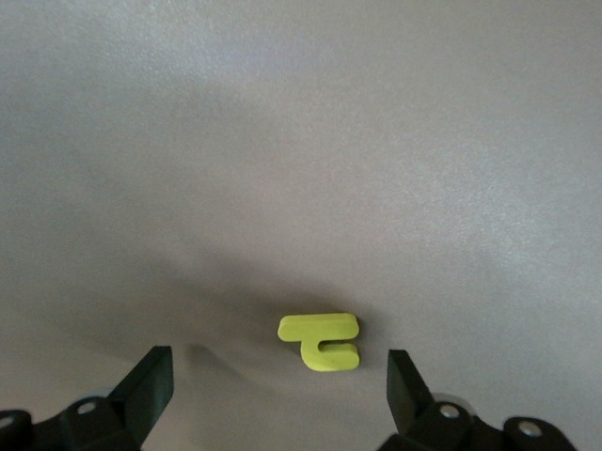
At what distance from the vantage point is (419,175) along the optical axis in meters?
0.148

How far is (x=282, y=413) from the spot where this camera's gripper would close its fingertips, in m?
0.022

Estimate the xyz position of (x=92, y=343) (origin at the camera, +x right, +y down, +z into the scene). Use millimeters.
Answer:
(-92, 50, 157)

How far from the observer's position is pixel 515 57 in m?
0.141

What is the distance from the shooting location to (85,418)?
10.0 centimetres

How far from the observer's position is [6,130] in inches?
5.54

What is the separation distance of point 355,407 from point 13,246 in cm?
16.2

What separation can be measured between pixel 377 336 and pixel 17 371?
6.26 inches

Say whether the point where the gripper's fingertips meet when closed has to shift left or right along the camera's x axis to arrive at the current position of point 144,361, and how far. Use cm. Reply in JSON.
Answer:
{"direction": "left", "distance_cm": 4.8}

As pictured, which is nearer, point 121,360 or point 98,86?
point 98,86

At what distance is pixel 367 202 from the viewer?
0.149m

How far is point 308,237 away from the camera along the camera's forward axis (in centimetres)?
15.1

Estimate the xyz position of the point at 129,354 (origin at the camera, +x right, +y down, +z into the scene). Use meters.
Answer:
(-0.077, 0.055, 0.159)

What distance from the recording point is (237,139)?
0.144 metres

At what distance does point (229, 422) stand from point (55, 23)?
178 millimetres

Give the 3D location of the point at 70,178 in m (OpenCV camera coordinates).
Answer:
(-0.094, -0.021, 0.145)

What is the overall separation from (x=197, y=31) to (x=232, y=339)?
125 mm

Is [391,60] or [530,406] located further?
[530,406]

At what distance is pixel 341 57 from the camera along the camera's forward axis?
0.457ft

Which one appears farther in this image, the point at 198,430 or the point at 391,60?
the point at 198,430

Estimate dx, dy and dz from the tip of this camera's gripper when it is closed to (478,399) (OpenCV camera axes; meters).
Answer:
(0.091, 0.017, 0.003)

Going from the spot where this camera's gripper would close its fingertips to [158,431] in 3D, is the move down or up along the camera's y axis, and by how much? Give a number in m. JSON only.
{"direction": "down", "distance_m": 0.031}

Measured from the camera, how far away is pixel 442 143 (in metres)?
0.146

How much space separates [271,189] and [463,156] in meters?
0.079

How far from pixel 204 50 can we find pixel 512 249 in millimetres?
149
